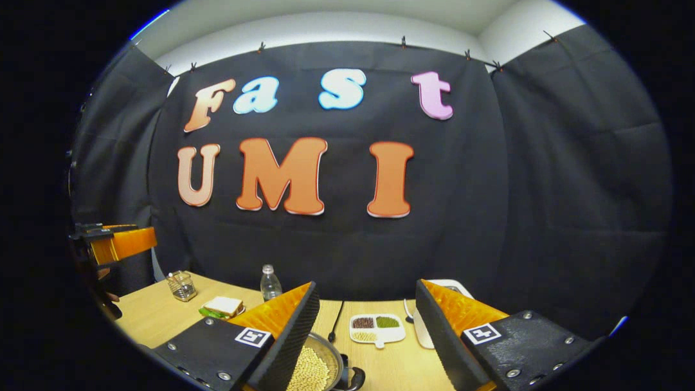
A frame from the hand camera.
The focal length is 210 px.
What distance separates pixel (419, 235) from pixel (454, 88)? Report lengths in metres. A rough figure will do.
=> 0.68
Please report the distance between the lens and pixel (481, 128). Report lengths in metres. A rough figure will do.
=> 0.67
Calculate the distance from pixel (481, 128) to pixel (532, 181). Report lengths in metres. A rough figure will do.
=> 0.35
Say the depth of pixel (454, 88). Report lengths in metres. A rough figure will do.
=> 0.67
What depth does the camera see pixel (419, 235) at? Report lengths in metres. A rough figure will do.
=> 0.69
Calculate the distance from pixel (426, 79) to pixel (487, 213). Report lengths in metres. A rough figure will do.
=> 0.64
